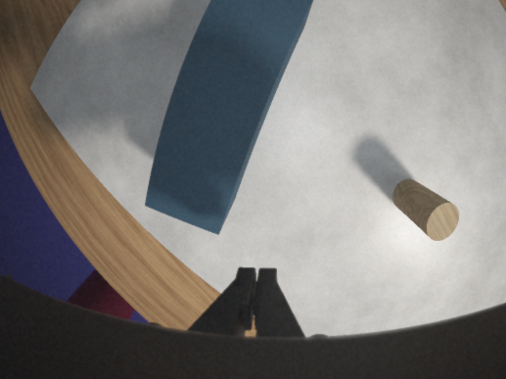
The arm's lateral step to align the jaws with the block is 15 mm to the left.
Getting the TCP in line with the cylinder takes 95 mm to the right and 14 mm up.
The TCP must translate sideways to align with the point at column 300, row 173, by 22 mm to the right.
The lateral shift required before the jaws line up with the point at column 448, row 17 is 138 mm to the right.
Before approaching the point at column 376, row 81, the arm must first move 73 mm to the right and 90 mm up.
